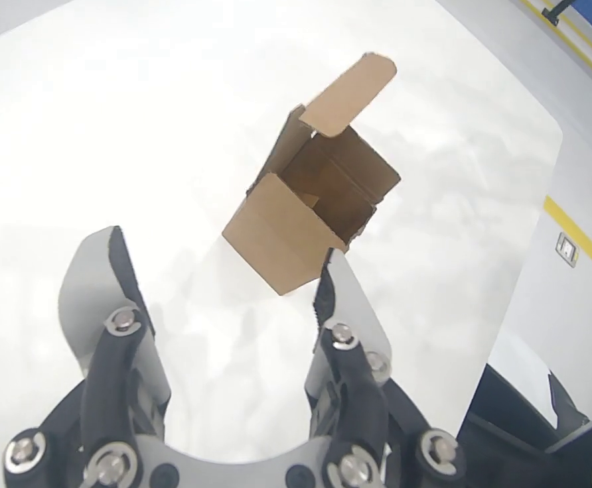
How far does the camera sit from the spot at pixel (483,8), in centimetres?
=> About 209.1 centimetres
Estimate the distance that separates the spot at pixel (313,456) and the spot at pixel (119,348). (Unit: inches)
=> About 2.1 inches
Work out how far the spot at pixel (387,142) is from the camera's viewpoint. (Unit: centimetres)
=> About 42.0 centimetres
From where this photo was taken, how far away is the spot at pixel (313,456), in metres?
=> About 0.060 metres
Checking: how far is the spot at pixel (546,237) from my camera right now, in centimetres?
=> About 154.4 centimetres
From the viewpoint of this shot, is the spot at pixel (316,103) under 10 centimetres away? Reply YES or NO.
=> NO
